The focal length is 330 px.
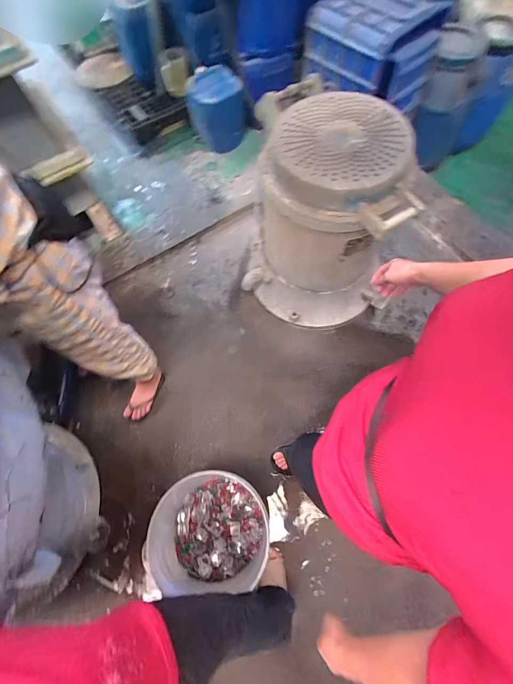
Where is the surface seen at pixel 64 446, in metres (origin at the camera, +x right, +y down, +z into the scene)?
(-0.708, 0.384, 1.208)

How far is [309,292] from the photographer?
1.378 m

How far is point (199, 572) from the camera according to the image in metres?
0.973

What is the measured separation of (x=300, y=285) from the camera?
52.81 inches

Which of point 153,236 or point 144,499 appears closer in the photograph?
point 144,499

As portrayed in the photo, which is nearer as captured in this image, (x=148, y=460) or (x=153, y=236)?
(x=148, y=460)

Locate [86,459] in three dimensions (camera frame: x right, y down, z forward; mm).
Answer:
(-615, 426, 1189)

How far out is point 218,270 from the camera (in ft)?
5.496

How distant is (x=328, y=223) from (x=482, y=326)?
0.825m

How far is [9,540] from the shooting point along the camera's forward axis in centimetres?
54.9

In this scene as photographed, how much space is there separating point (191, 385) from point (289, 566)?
0.763 m

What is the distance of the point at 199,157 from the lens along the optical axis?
7.432 ft

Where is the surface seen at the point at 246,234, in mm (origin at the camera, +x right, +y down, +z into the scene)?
(-52, -568, 1736)

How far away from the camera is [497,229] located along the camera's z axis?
5.726 ft

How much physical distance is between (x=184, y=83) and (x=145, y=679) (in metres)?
2.770

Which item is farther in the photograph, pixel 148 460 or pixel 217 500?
pixel 148 460

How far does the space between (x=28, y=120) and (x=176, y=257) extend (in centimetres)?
80.8

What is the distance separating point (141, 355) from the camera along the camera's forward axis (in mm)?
1127

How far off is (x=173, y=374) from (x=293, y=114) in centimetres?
105.8

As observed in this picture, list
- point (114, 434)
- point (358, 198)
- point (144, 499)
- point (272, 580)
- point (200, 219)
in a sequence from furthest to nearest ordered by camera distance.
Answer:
point (200, 219)
point (114, 434)
point (144, 499)
point (272, 580)
point (358, 198)

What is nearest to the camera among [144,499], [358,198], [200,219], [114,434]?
[358,198]

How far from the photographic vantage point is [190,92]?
6.865ft

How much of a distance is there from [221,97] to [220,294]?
1.423 meters
